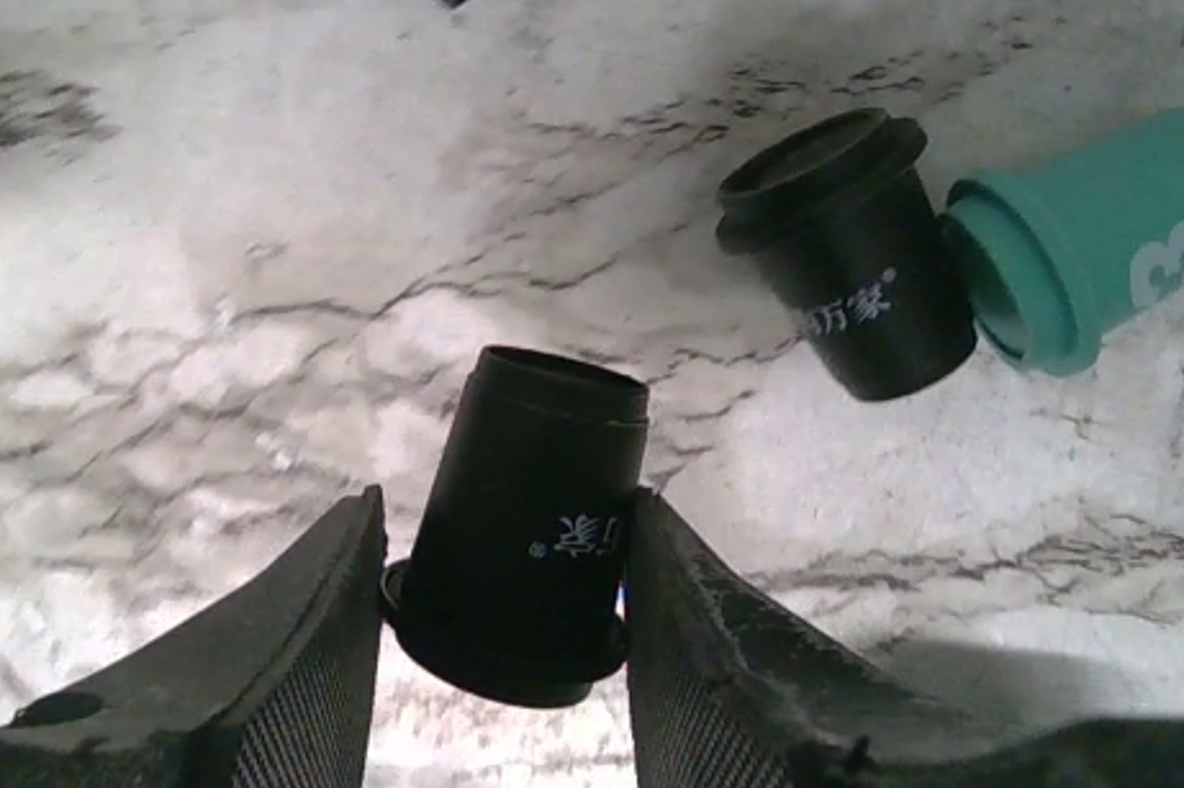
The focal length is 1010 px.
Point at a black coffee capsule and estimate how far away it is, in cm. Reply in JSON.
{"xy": [830, 214], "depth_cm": 15.5}
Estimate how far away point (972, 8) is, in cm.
17.4
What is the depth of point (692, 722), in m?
0.087
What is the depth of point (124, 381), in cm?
22.3
